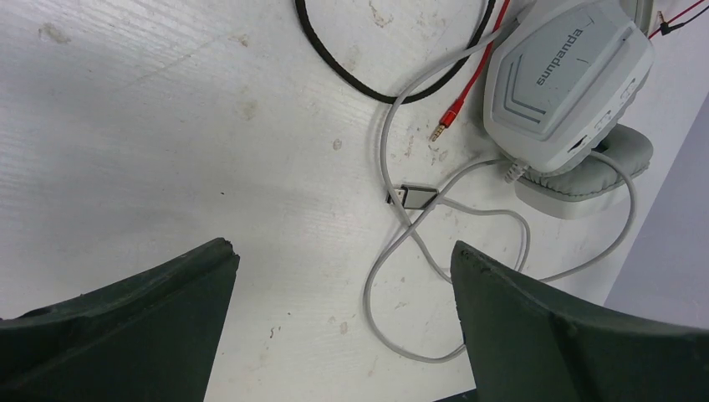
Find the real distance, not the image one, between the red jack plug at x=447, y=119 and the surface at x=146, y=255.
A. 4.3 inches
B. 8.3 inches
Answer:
B.
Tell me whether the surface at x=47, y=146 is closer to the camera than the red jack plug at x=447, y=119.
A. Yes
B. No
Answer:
A.
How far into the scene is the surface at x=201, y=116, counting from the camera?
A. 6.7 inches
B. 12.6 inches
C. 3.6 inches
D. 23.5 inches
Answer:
A.
